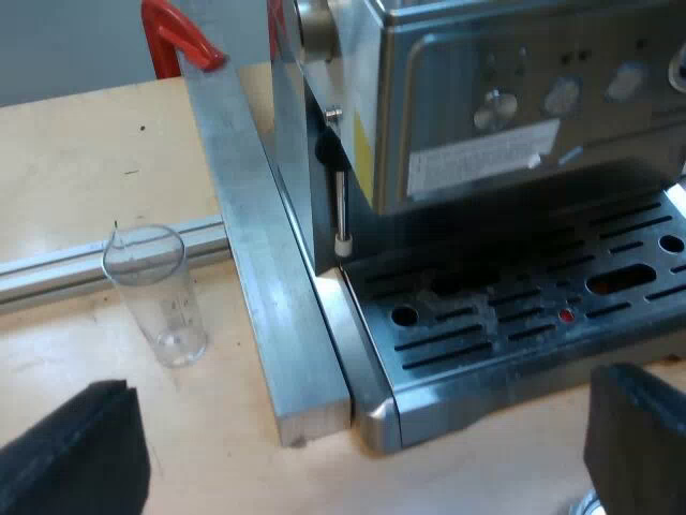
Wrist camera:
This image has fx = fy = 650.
[INFO] distance camera to the espresso machine at (482, 118): 26.7cm
[INFO] direct distance the red clamp at (177, 32)–the espresso machine at (482, 118): 51.1cm
[INFO] point-to-point distance the thick aluminium bar at (263, 268)–the surface at (432, 141): 26.1cm
[INFO] nearer to lens (the thick aluminium bar at (263, 268) / the red clamp at (177, 32)): the thick aluminium bar
[INFO] depth at the surface at (669, 172): 54.2cm
[INFO] the surface at (215, 353) vs the surface at (429, 121) farther: the surface at (215, 353)
[INFO] depth at the surface at (645, 280): 49.3cm
[INFO] camera-to-surface at (181, 254) distance: 43.4cm
